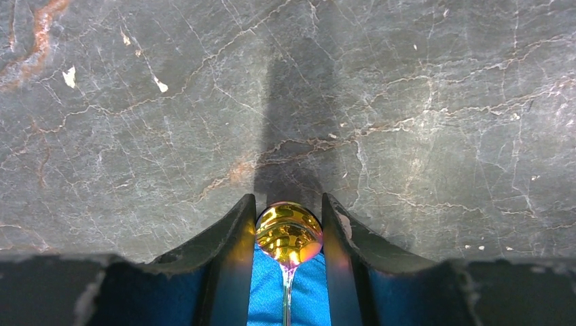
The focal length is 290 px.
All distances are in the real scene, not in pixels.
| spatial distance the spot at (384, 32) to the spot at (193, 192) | 12 cm. |
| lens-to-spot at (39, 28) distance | 14 cm. |
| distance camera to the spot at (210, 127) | 15 cm. |
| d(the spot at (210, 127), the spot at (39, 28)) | 9 cm. |
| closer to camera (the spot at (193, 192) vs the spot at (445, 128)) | The spot at (445, 128). |
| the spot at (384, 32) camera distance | 12 cm. |
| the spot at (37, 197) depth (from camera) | 18 cm. |
